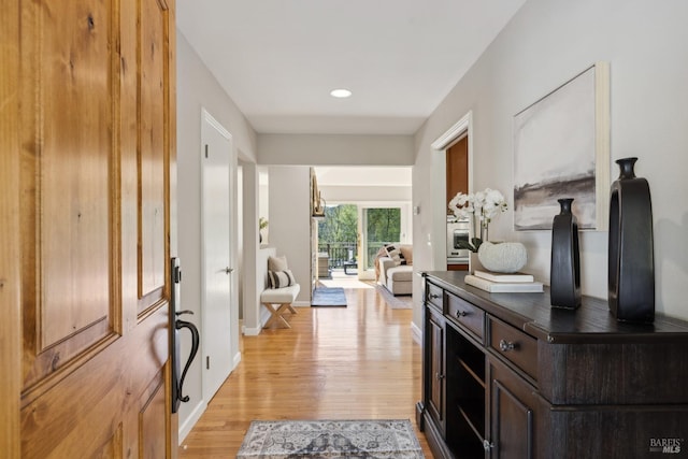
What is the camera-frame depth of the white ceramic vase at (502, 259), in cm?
173.2
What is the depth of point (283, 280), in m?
5.324
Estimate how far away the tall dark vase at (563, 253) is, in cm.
127.0
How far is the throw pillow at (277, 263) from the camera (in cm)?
552.3
